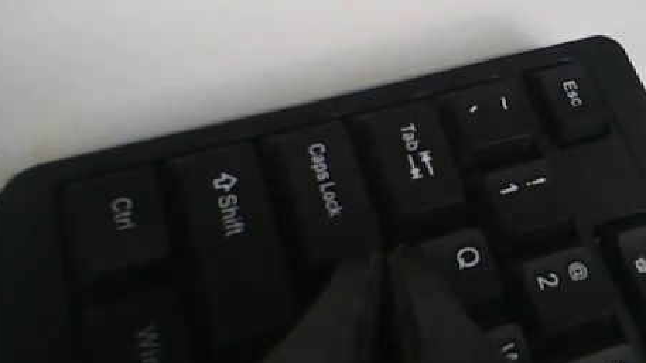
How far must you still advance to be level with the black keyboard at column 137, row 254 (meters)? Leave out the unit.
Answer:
0.010
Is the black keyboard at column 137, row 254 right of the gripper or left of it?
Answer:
left
